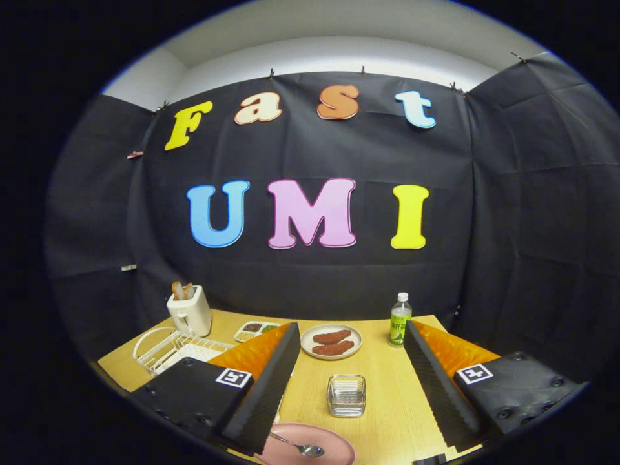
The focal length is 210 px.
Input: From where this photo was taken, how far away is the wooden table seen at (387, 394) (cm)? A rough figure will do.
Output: Roughly 32 cm
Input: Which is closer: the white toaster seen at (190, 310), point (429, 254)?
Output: The white toaster seen at (190, 310)
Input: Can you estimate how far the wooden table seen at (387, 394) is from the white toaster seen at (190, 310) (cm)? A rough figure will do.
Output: Roughly 65 cm
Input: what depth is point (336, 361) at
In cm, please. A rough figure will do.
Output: Roughly 49 cm
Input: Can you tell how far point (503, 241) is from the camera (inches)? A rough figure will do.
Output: Roughly 23 in
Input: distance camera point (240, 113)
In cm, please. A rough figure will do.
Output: Roughly 85 cm
